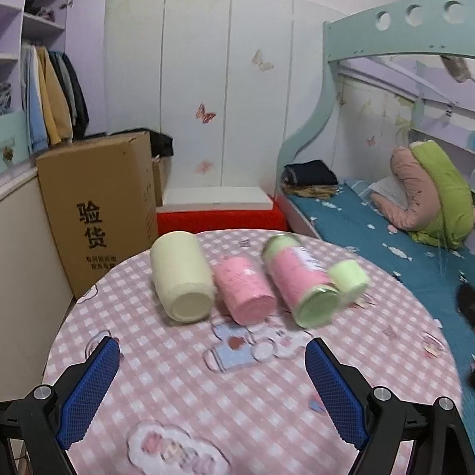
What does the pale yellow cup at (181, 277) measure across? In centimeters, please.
7.3 centimeters.
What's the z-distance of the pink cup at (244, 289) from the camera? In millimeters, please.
293 millimeters.
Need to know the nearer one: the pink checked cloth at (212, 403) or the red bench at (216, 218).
The pink checked cloth.
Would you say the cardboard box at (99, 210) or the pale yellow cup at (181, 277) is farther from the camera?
The cardboard box.
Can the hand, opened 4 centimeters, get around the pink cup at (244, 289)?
No.
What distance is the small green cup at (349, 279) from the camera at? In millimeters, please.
313 millimeters.
